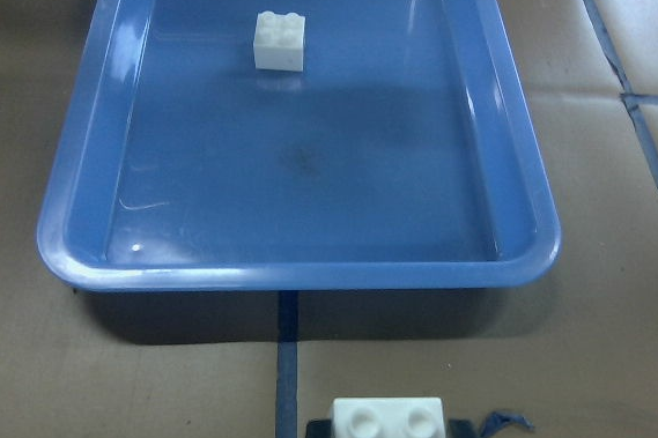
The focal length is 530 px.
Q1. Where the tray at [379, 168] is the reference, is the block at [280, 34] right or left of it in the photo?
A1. Left.

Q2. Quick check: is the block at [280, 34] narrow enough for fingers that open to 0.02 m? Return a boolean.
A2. False

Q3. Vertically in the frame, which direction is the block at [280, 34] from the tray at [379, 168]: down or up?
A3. Up.

